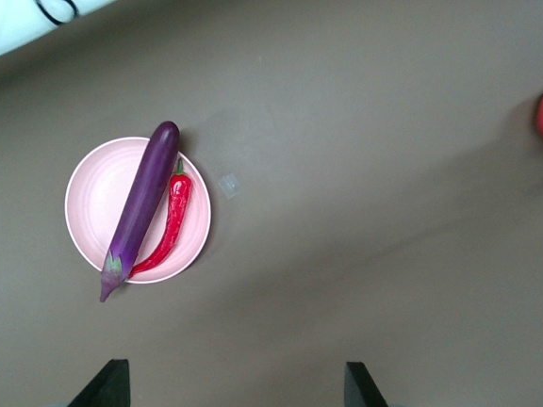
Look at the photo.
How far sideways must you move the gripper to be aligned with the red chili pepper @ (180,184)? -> Left by 0.098 m.
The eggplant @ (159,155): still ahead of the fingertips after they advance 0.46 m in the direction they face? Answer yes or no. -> No.
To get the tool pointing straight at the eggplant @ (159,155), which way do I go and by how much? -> Left by 0.117 m, then up by 0.128 m.
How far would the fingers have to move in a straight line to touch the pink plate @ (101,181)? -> 0.419 m.
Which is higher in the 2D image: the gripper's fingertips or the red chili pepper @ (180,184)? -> The red chili pepper @ (180,184).
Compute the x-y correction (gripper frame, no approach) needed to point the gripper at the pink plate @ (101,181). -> Left by 0.212 m, then up by 0.100 m.
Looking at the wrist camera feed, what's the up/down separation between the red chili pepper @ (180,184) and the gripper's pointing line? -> Up by 0.095 m.
